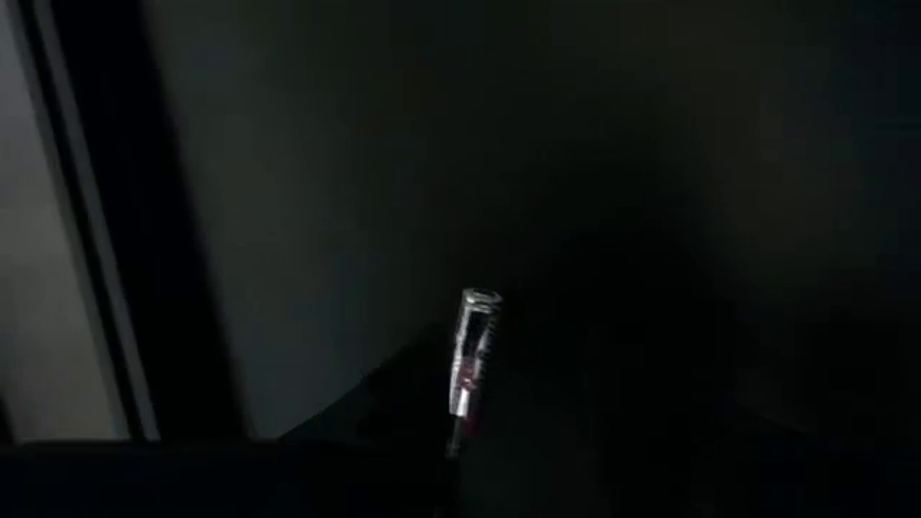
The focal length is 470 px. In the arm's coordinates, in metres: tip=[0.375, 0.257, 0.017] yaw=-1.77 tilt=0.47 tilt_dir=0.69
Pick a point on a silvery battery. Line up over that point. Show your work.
Silvery battery: at (475, 346)
Going straight down, the gripper lands at: (516, 337)
Offset right in the picture ≈ -0.010 m
Offset up in the picture ≈ -0.003 m
Picture right, in the arm's axes = (cos(yaw), sin(yaw)) = (cos(-1.77), sin(-1.77)) = (-0.198, -0.980)
Picture up, in the arm's axes = (-sin(yaw), cos(yaw)) = (0.980, -0.198)
Move = offset right × picture right + offset up × picture up = -0.010 × (-0.198, -0.980) + (-0.003) × (0.980, -0.198) = (-0.001, 0.010) m
Goal = tip + move = (0.375, 0.257) + (-0.001, 0.010) = (0.374, 0.267) m
Length of the move = √((-0.001)² + 0.010²) = 0.010 m
Lined up before the move (within 0.02 m)? 0.010 < 0.02, so yes
